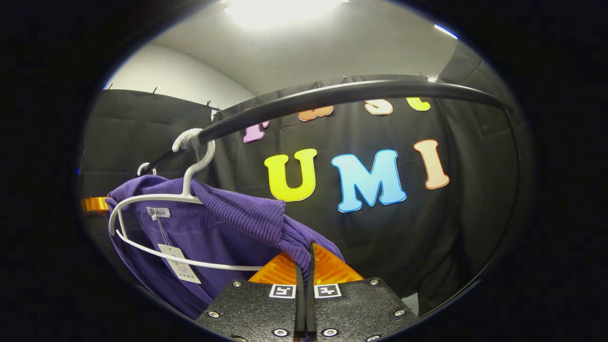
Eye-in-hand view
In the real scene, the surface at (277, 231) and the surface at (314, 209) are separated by 648 mm, point to point.
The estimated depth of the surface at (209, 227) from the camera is 150 mm.
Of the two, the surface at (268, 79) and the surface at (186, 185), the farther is the surface at (268, 79).
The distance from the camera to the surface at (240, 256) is 149 mm.
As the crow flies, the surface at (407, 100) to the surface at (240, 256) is 1107 mm.
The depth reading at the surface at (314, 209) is 744 mm.
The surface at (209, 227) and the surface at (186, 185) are 65 mm apart.
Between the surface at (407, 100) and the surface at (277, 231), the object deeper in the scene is the surface at (407, 100).
